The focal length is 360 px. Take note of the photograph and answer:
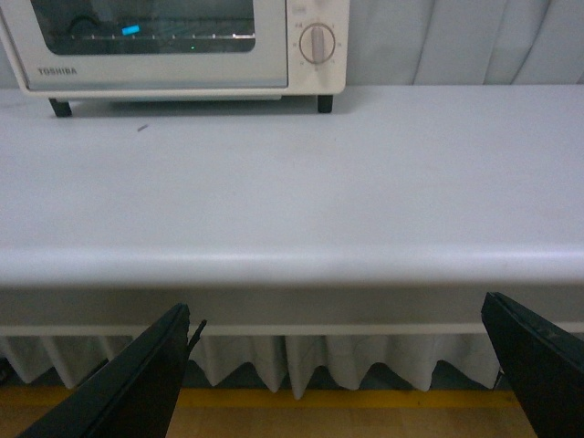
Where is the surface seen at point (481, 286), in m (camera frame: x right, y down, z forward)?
(0.123, 0.041, 0.236)

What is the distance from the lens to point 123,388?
0.228ft

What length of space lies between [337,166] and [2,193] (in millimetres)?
308

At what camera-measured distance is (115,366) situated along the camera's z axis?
75 millimetres

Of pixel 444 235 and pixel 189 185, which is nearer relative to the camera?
pixel 444 235

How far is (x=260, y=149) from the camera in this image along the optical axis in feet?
1.284

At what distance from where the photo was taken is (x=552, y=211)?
0.283 m

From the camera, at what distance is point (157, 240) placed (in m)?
0.253

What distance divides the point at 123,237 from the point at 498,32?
606 millimetres

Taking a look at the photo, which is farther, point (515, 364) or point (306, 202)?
point (306, 202)

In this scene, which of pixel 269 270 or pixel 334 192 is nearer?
pixel 269 270

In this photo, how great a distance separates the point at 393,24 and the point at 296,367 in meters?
0.708

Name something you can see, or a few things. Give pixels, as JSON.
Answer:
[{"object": "oven", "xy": [182, 46]}]

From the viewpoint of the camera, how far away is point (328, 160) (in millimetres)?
369

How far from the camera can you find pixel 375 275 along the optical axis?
0.237 meters

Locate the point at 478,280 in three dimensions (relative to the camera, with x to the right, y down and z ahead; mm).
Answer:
(122, 37, 236)

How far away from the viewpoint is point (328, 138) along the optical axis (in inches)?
16.12

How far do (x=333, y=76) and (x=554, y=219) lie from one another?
1.001 ft
